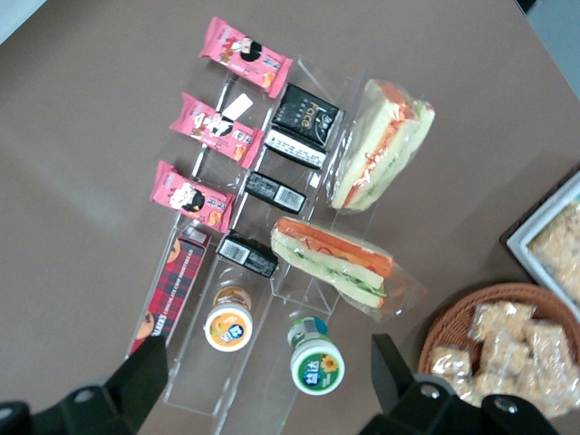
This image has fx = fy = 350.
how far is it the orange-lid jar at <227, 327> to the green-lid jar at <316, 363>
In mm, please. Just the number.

114

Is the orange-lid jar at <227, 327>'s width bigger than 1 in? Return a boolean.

true

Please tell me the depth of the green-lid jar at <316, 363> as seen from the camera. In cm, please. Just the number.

35.5

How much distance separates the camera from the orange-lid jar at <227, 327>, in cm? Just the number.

40.5

